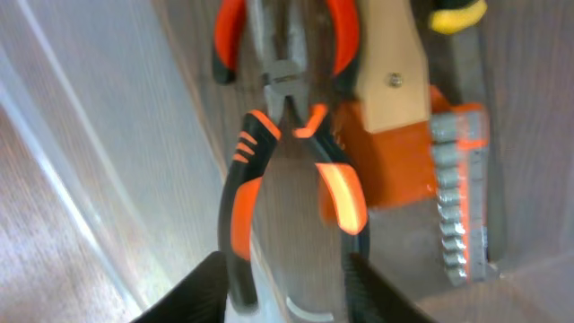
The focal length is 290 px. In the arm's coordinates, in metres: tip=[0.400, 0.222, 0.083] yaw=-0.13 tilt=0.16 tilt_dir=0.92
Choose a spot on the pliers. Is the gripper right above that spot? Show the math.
Pliers: pixel (353, 220)
Where the gripper would land: (273, 175)
Gap right in the image ≈ 0.033 m
Gap up in the image ≈ -0.002 m
Image right, in the arm's axes = (cos(yaw), sin(yaw)) = (cos(-0.13), sin(-0.13)) = (0.992, -0.130)
Image up, in the arm's axes = (-sin(yaw), cos(yaw)) = (0.130, 0.992)
Move = gap right × image right + gap up × image up = 0.033 × (0.992, -0.130) + (-0.002) × (0.130, 0.992) = (0.032, -0.006) m
Target = tip + move = (0.400, 0.222) + (0.032, -0.006) = (0.432, 0.216) m
Length of the move = √(0.032² + (-0.006)²) = 0.033 m
Lined up (within 0.02 m)? 0.033 ≥ 0.02, so no
